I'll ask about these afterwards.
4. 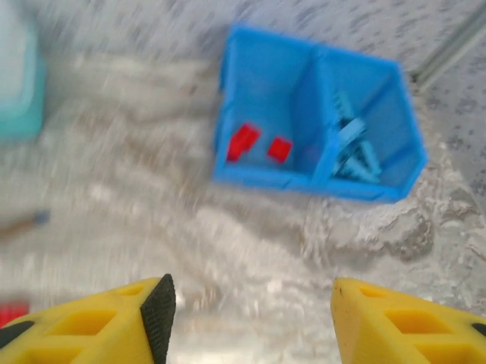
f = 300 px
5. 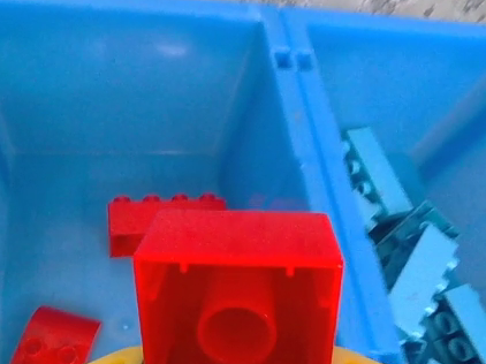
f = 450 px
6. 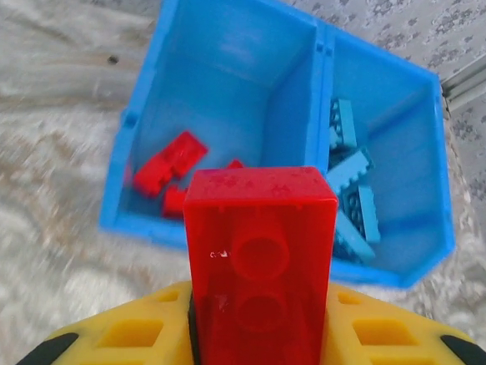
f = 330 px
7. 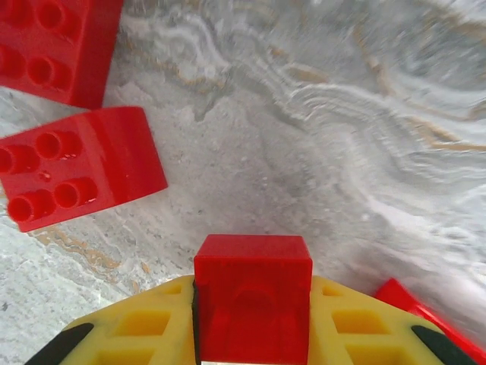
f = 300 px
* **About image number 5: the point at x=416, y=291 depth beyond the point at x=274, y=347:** 15.3 centimetres
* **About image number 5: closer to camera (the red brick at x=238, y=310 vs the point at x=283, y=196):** The red brick at x=238, y=310
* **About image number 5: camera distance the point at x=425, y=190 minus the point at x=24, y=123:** 8.5 centimetres
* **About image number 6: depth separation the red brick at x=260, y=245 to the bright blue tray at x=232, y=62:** 31.6 centimetres
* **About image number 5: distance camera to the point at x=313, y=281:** 6.7 centimetres
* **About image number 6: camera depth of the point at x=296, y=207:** 6.5 centimetres
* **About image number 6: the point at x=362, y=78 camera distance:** 37.4 centimetres
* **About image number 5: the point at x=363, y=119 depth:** 29.8 centimetres
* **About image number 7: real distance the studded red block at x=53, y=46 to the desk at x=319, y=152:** 9.3 centimetres
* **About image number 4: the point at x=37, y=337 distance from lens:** 5.8 centimetres
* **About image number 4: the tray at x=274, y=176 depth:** 42.2 centimetres
